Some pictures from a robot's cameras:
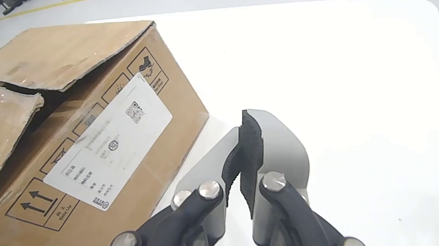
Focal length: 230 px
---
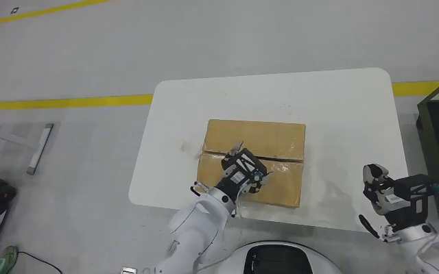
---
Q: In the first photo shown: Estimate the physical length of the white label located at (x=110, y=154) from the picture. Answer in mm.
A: 125 mm.
